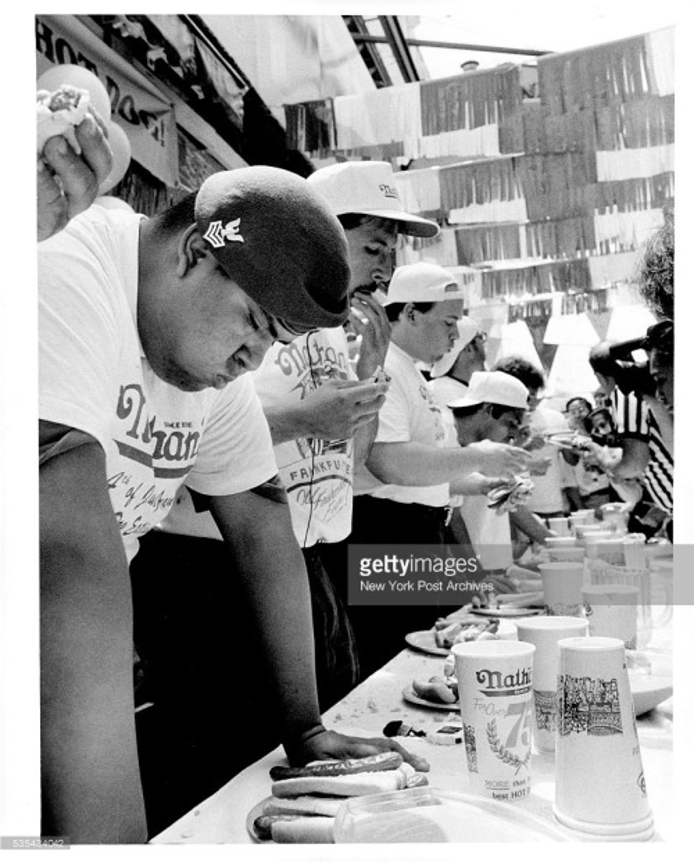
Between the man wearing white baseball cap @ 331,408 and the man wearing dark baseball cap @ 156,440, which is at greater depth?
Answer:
man wearing white baseball cap
